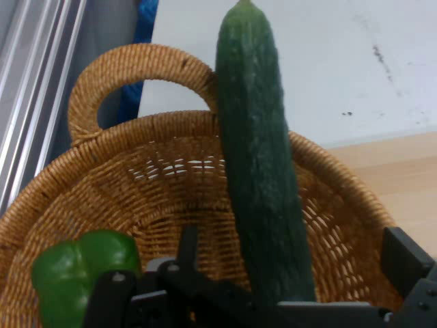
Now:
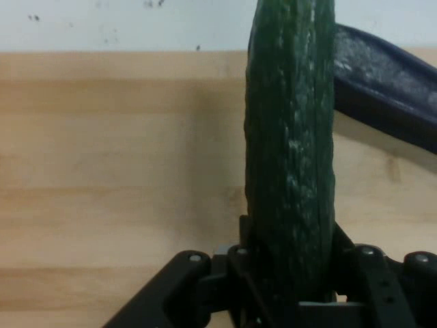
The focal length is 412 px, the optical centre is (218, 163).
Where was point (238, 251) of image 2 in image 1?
on the gripper
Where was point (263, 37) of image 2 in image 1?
moved
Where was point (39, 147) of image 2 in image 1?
[412, 218]
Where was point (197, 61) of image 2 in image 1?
out of view
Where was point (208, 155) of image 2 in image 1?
out of view
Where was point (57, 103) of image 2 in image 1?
[414, 179]
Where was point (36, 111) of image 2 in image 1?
[397, 189]
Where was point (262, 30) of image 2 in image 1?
moved
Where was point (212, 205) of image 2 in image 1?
out of view
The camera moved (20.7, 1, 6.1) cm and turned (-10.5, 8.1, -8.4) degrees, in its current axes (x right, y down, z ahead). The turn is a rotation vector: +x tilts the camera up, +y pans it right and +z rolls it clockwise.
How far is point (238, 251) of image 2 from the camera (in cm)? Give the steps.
Same point in image 1: it moves with the camera, so can't triangulate
Estimated depth ≈ 13.6 cm
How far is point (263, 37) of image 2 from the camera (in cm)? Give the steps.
Same point in image 1: it moved, so can't triangulate
Estimated depth ≈ 13.9 cm
